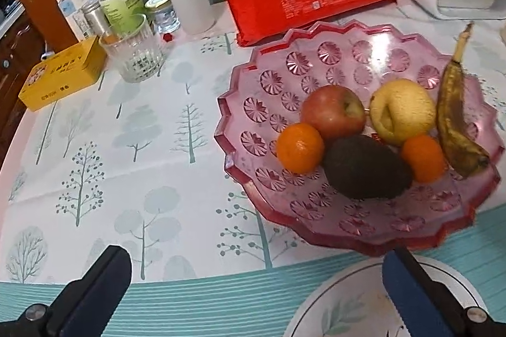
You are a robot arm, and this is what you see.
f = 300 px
> Please compute the straight-line distance between the yellow tissue pack located at (72, 70) and the red apple located at (332, 109). Report lengths in cm.
Looks like 44.4 centimeters.
> Of the yellow tissue pack located at (72, 70) and the dark avocado, which has the smaller depth?
That would be the dark avocado.
> Tell me the width of the dark avocado in the real world. Report lengths in cm.
That'd be about 5.3 centimeters.
> Give the depth of the red apple relative to the camera. Report lengths in cm.
That's 27.0 centimeters.
> Determine the distance from the yellow pear located at (402, 112) to the dark avocado located at (362, 166). Report lengths in cm.
7.1 centimeters
